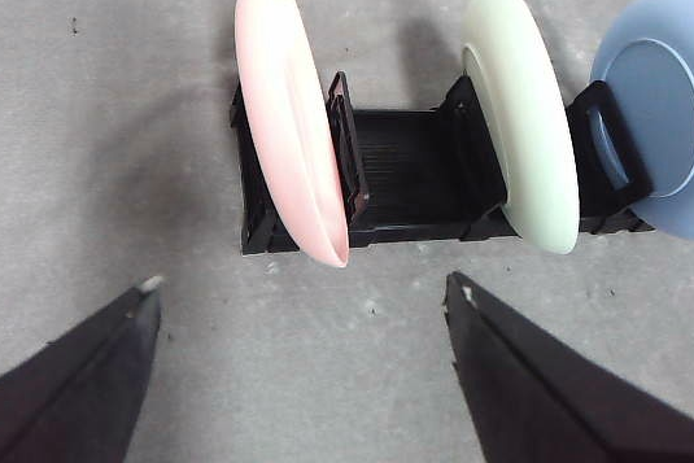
With the black rack located at column 419, row 171 and the pink plate located at column 278, row 74 compared, the object at the smaller distance from the fingertips is the pink plate.
Toward the blue plate located at column 653, row 57, the pink plate located at column 278, row 74 needs a camera-frame move of 27.3 cm right, 3.3 cm up and 15.4 cm forward.
